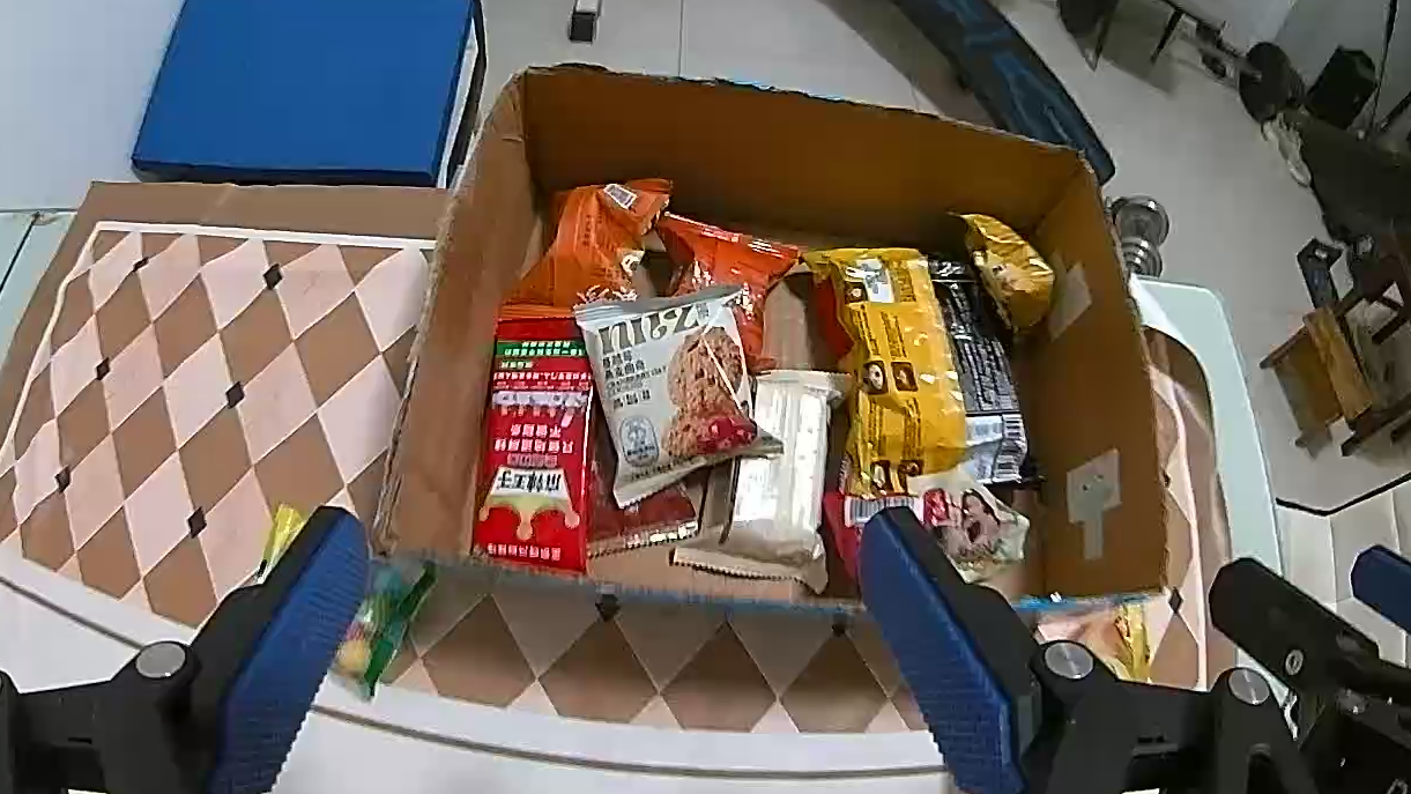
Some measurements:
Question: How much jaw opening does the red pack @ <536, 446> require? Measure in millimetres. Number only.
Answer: 54

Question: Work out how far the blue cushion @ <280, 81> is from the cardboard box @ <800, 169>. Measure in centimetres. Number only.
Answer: 71.1

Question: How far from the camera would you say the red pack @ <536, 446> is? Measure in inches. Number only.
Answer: 13.6

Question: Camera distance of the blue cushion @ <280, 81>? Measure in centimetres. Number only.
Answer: 80.9

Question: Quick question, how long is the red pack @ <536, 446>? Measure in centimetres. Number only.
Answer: 12.8

